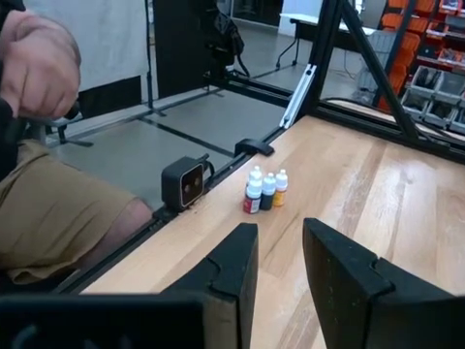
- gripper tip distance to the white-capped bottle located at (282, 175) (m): 0.280
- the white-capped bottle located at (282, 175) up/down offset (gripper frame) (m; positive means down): 0.081
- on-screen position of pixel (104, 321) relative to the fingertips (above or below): below
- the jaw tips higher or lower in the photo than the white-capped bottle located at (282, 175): lower
